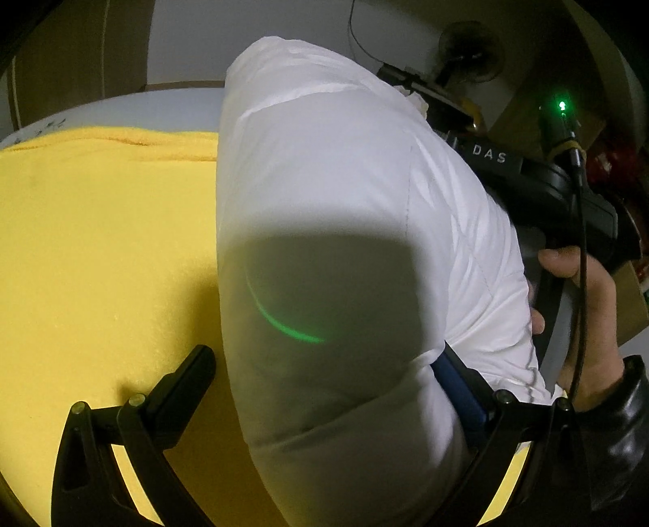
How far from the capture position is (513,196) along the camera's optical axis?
5.36 inches

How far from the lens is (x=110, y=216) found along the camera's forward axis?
12.1 centimetres

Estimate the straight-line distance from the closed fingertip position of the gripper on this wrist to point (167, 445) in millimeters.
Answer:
93

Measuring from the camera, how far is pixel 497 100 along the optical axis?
57.37 inches

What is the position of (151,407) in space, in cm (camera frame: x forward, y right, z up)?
(5.9, -5.6, -4.3)

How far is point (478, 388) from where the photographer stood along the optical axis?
6.8 cm

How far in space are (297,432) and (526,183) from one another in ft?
0.666

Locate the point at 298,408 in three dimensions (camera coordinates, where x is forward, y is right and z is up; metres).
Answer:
(0.067, -0.007, -0.040)

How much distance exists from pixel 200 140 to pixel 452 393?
9.99 inches

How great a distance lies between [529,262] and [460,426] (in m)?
0.129

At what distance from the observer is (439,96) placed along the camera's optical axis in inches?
43.74

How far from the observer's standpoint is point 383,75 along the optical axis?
131.0 centimetres

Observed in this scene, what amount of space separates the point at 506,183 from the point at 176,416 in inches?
9.18

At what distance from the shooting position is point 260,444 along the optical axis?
7.0 cm

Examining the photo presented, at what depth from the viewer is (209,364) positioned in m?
0.100

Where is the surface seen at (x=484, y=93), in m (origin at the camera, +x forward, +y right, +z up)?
(1.431, 1.450, 1.617)

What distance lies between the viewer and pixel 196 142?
182mm

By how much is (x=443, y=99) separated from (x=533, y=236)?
1575mm

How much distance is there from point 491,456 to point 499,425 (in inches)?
0.53
